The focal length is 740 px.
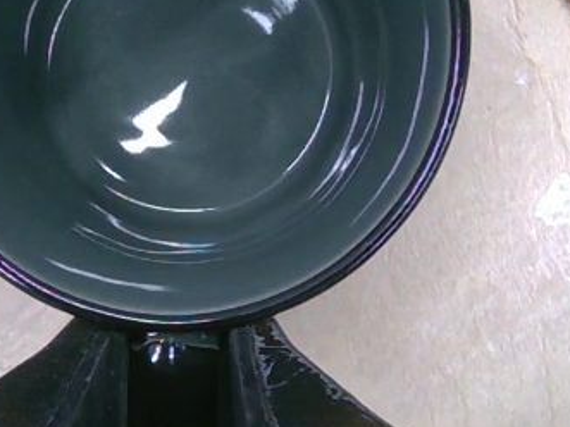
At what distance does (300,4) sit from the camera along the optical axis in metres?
0.14

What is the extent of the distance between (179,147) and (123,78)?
0.056 ft

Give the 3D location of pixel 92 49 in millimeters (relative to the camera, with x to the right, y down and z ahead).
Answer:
(-37, -31, 138)

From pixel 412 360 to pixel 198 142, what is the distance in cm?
13.5

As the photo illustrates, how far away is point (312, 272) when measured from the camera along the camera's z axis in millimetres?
116

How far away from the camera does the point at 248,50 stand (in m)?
0.14

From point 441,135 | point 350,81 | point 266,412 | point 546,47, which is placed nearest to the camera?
point 266,412

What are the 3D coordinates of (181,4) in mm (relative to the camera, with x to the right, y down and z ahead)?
(-20, -40, 138)

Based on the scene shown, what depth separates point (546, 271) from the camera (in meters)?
0.25

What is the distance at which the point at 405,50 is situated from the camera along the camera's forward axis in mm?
125

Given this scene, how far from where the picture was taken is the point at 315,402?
8.8cm

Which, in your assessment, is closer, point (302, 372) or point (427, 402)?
point (302, 372)

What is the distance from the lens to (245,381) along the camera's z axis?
9.4 cm

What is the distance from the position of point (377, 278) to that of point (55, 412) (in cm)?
17.1

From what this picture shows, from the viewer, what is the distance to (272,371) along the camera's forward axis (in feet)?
0.33

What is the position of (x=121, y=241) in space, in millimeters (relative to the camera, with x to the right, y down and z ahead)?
(-29, 5, 130)

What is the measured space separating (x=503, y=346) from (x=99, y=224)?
161mm

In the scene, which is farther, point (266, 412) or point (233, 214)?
point (233, 214)

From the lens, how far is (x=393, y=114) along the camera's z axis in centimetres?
12.7

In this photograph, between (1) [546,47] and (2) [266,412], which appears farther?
(1) [546,47]

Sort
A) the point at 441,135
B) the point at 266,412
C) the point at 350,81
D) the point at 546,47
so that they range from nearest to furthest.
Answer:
the point at 266,412, the point at 441,135, the point at 350,81, the point at 546,47
